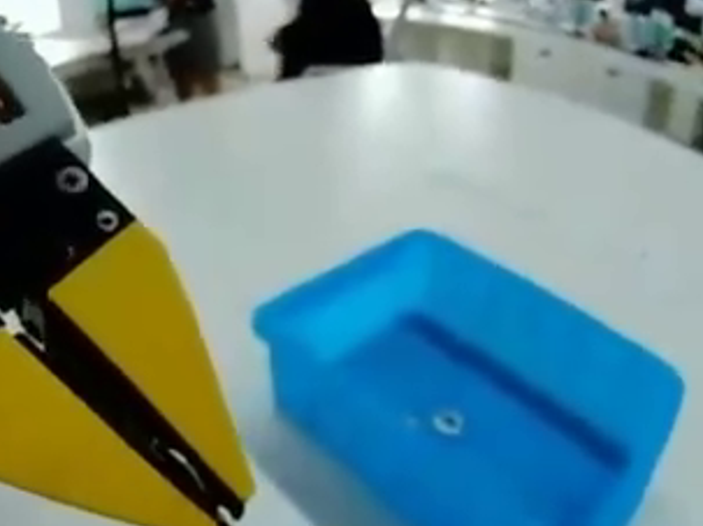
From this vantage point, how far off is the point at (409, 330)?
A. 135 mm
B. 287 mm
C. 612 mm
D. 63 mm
B
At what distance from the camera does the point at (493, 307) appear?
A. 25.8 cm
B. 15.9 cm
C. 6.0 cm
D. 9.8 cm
A
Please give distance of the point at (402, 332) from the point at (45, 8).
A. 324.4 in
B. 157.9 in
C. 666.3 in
B
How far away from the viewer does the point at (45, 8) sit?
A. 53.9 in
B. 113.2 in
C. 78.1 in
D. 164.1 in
B
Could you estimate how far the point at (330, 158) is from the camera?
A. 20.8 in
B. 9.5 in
A
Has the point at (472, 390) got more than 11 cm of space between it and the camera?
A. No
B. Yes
B
